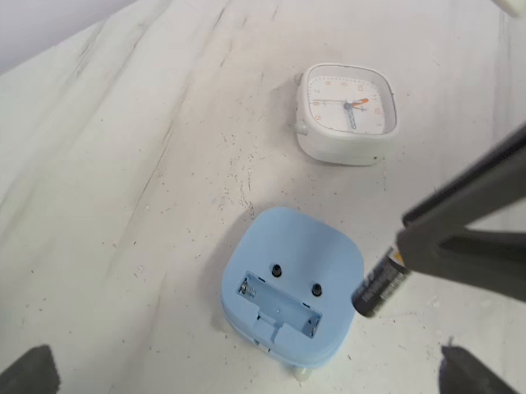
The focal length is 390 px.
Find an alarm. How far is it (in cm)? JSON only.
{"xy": [346, 125], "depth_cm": 35.4}
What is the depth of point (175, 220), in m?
0.345
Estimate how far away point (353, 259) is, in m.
0.273
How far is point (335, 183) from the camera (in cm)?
35.7
